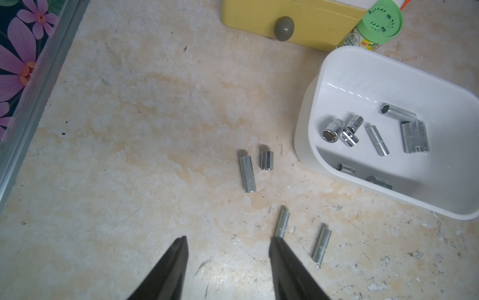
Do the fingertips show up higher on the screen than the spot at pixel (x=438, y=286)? Yes.
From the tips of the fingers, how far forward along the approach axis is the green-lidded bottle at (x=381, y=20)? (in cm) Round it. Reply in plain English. In the pointing direction, the distance still to close between the jaws and the green-lidded bottle at (x=381, y=20) is 24 cm.
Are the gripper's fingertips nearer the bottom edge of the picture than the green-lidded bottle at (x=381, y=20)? Yes.
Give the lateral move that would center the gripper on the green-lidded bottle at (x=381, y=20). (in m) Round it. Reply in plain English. Relative to the jaws, the side-to-side position of the green-lidded bottle at (x=381, y=20) is 0.22 m to the right.
